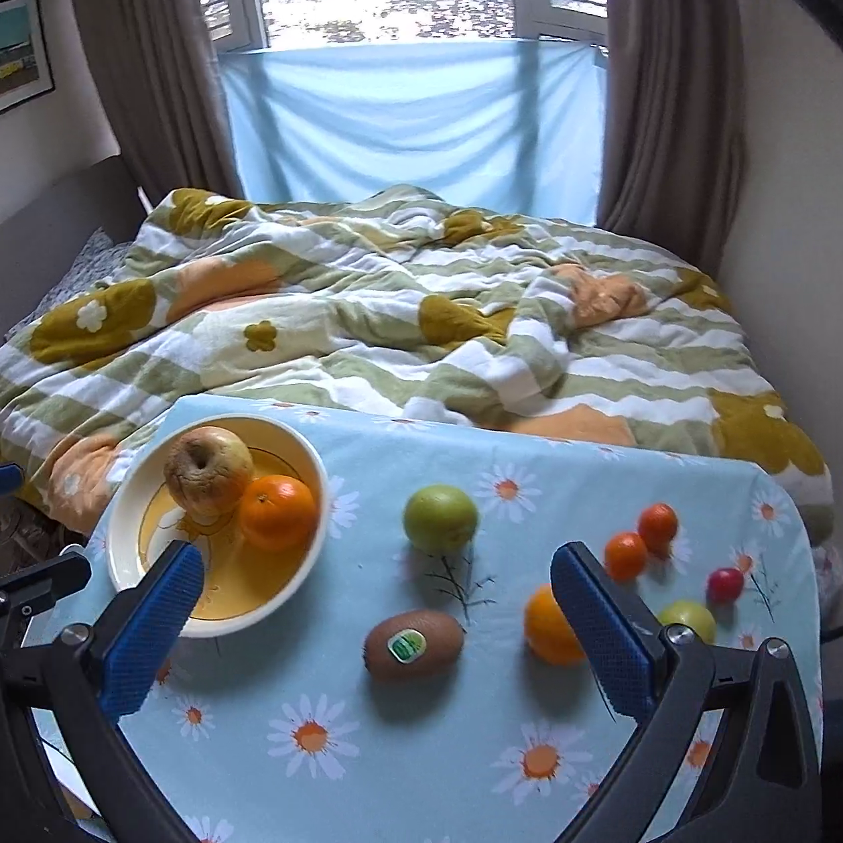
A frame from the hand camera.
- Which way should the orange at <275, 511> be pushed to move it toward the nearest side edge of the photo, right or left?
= left
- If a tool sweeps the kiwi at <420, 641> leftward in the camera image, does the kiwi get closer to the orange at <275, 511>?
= yes
